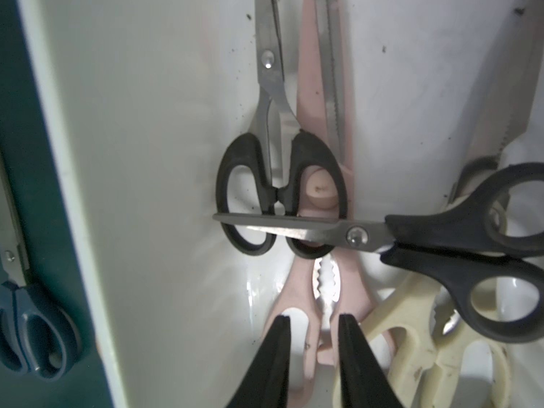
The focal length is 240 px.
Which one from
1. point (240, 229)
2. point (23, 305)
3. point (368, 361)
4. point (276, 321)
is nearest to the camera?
point (368, 361)

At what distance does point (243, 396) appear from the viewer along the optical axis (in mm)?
62

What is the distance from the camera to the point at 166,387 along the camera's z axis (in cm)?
10.4

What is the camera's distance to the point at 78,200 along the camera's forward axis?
0.07 meters

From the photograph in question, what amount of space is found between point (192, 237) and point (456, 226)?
0.337ft

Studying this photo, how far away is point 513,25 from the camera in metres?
0.08

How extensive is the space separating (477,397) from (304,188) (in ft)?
0.45

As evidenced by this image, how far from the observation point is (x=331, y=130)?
0.10 meters

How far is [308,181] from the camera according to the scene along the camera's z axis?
0.11m

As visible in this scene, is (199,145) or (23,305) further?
(23,305)

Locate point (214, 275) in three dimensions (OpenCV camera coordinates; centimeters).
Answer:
(-2.7, 3.2, 12.5)

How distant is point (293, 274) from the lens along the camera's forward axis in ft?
0.42

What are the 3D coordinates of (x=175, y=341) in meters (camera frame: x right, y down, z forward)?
(-0.038, 0.052, 0.106)

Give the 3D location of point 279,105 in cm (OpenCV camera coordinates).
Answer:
(0.4, -3.9, 10.4)

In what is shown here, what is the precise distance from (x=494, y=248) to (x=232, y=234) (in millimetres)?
104

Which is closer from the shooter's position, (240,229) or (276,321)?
(276,321)

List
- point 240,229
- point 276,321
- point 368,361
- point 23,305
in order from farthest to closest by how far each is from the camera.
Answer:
1. point 23,305
2. point 240,229
3. point 276,321
4. point 368,361

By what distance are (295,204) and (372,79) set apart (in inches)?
2.35

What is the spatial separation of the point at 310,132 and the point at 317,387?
0.14 meters

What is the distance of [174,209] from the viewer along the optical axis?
10.0 centimetres

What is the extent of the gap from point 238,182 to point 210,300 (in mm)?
55

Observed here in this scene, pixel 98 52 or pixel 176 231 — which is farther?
pixel 176 231

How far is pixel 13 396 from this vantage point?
0.25m
